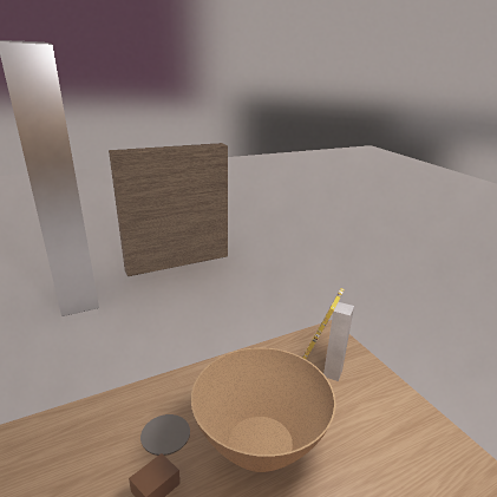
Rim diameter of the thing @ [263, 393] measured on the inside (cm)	24.5 cm
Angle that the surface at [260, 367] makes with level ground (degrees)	67 deg
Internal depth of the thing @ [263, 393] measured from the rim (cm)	12.4 cm
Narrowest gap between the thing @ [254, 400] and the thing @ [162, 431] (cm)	6.4 cm
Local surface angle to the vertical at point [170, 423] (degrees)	90 deg
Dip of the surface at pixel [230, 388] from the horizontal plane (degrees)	62 deg
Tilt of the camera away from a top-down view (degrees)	64 deg
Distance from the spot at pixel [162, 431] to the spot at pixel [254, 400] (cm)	18.7 cm
